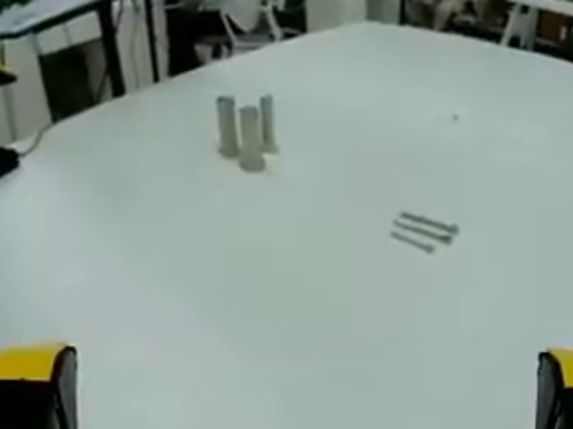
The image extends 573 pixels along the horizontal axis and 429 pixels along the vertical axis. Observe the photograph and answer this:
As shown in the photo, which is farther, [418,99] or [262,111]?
[418,99]

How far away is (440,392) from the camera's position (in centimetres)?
21.4

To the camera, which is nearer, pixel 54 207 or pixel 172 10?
pixel 54 207

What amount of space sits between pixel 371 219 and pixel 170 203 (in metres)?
0.183

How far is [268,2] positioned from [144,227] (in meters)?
2.257

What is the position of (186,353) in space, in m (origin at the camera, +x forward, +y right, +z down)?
(0.244, -0.062, 0.087)

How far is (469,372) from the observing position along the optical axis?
221 millimetres

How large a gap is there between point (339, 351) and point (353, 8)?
3.604m

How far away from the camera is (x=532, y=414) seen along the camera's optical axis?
0.190 m

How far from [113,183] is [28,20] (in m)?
0.368

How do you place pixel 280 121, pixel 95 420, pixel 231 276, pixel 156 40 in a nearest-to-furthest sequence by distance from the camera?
pixel 95 420 < pixel 231 276 < pixel 280 121 < pixel 156 40

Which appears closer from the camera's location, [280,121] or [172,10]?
[280,121]

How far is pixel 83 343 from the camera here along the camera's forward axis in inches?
9.70

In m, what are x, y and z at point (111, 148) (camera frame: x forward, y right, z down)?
(0.481, -0.218, -0.078)

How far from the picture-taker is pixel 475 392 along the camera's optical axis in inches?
8.25

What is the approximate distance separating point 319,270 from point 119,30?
2.022 metres

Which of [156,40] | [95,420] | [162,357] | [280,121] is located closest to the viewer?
[95,420]

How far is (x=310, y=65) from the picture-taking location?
29.08 inches

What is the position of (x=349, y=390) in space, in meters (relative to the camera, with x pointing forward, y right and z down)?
(0.221, 0.035, 0.101)

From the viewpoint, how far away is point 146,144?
486 millimetres

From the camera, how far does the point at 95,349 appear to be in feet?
0.798

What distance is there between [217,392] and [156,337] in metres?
0.059

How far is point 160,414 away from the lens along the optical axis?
208mm
